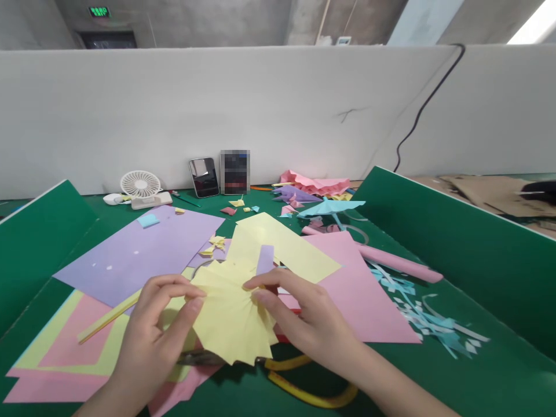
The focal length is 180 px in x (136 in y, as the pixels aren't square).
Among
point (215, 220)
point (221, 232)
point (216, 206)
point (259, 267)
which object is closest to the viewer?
point (259, 267)

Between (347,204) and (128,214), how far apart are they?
522mm

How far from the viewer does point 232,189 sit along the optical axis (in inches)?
22.61

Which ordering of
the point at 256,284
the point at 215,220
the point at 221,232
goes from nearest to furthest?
the point at 256,284 → the point at 221,232 → the point at 215,220

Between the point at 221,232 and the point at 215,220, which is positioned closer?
the point at 221,232

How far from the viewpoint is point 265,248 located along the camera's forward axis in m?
0.37

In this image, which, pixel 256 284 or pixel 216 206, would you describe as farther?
pixel 216 206

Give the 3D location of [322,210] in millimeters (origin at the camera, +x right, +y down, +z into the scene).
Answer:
(86, 5, 432)

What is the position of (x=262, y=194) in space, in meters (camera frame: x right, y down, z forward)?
(-0.048, -0.059, 0.570)

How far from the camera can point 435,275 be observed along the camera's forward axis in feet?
1.25

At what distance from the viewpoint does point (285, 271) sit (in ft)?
0.62

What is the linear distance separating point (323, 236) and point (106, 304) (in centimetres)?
41.7

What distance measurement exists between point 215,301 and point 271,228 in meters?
0.26

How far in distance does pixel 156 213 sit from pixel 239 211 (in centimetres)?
22.3

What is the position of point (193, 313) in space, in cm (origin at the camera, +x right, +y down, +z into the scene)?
(-7.6, 13.0, 15.5)

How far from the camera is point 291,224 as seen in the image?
0.47 metres

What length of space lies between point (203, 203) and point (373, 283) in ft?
1.36

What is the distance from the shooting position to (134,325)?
5.00 inches

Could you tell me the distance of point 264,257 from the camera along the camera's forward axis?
1.153ft

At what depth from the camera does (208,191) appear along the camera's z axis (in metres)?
0.61

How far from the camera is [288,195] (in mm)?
558

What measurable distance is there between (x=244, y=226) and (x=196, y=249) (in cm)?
12.3

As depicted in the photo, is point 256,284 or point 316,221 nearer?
point 256,284
